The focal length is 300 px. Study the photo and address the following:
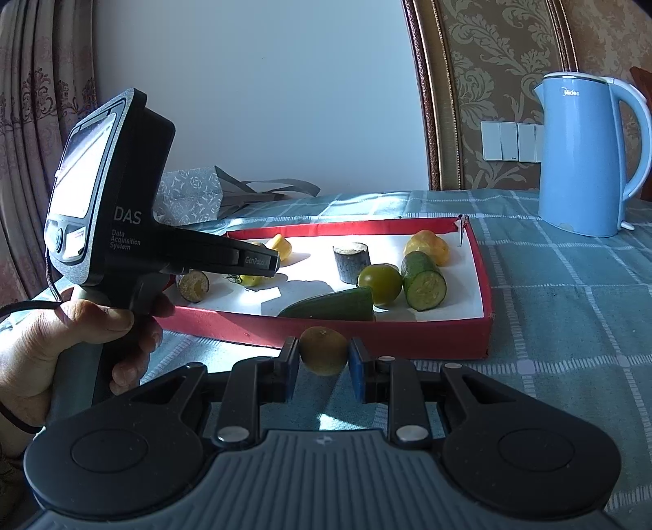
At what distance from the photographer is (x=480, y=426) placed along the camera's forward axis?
0.176 feet

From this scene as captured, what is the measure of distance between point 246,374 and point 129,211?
0.302ft

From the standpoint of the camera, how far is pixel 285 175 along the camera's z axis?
836 millimetres

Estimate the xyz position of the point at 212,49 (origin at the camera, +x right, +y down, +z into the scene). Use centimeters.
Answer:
(-34.4, -69.3, 71.9)

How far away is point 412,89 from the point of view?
2.033 feet

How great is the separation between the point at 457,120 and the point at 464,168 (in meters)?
0.111

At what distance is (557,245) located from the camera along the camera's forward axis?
29.9cm

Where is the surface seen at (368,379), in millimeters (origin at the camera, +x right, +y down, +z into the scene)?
(15, 35, 94)

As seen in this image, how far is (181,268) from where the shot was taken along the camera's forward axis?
0.151 m

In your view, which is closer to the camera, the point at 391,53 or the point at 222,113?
the point at 391,53

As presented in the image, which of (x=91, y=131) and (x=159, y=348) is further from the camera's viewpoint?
(x=159, y=348)

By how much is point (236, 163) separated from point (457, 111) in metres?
0.644

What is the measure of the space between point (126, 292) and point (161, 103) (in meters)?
1.045

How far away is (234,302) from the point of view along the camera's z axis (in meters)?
0.298

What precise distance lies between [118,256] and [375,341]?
0.154m

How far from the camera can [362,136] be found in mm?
718

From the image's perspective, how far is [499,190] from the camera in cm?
51.2

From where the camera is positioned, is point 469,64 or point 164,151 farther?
point 469,64

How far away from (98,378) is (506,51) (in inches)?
32.59

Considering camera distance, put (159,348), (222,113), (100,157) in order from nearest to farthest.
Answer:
1. (100,157)
2. (159,348)
3. (222,113)

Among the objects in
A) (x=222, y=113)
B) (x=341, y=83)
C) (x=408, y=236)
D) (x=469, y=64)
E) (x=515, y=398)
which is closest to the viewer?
(x=515, y=398)

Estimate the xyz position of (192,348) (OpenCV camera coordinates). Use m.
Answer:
(-0.113, 0.067, 0.242)

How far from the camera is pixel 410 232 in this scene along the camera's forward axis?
34.3 cm
